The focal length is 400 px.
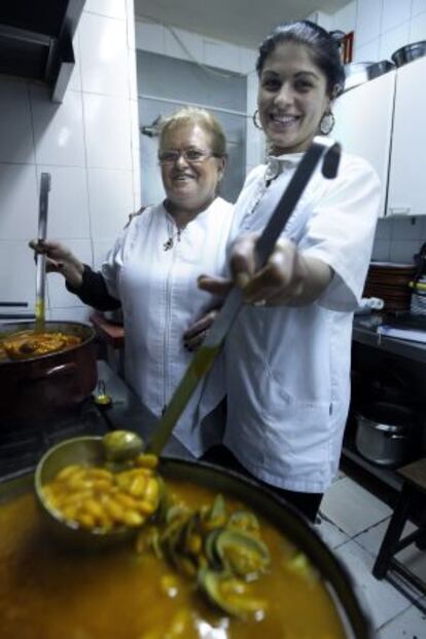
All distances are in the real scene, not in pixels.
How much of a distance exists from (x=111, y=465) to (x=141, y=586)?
0.44 ft

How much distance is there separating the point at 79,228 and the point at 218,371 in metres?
0.95

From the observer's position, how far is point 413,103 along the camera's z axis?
1903mm

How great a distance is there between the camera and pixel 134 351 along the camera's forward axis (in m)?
1.08

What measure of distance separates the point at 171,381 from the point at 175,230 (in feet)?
1.31

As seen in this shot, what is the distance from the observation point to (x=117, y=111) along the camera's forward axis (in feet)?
5.08

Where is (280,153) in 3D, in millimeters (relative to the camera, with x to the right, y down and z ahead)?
(150, -370, 880)

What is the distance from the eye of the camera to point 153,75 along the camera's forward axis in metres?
2.50

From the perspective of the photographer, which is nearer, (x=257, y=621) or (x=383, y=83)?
(x=257, y=621)

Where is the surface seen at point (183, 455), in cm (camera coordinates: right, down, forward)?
(-5, 22, 65)

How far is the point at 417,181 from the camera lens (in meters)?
1.92

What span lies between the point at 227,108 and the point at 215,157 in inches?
81.0

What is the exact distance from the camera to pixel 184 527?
1.36 ft

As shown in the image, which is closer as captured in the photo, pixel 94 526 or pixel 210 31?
pixel 94 526

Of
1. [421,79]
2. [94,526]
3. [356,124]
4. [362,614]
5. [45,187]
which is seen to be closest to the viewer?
[362,614]

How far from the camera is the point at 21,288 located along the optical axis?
1.54 m

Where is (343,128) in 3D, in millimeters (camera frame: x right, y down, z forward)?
(756, -1109, 2299)

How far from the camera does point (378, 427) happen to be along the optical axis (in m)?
1.89

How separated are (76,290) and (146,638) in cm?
97

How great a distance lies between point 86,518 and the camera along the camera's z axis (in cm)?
39

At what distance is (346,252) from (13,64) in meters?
1.20

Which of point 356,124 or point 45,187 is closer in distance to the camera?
point 45,187

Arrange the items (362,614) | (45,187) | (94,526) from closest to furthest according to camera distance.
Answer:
(362,614) < (94,526) < (45,187)
